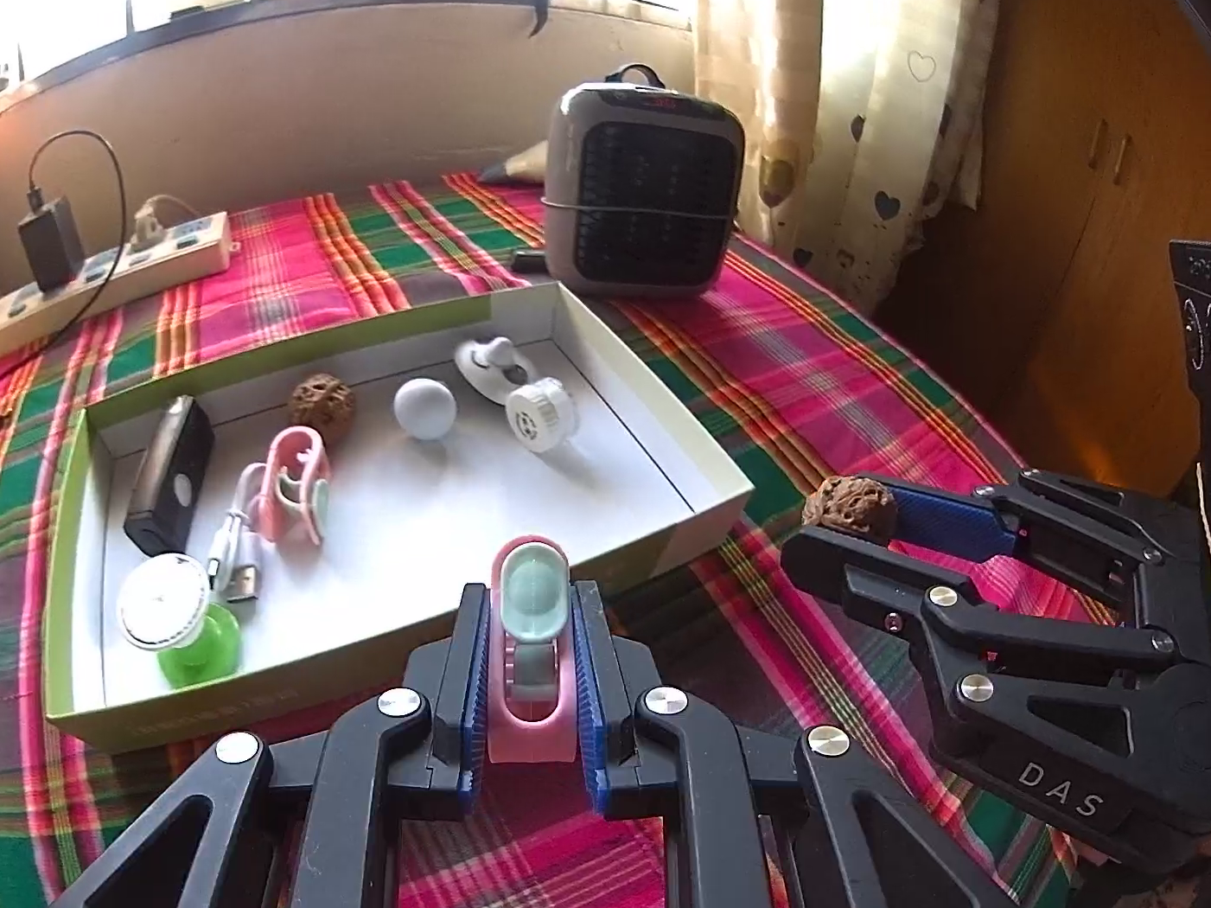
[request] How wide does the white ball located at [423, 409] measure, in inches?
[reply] 1.0
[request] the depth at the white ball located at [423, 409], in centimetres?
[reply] 20.7
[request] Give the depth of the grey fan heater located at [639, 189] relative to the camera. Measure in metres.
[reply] 0.260
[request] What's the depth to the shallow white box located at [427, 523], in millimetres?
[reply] 192
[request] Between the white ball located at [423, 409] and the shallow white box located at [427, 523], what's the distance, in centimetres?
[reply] 4.6
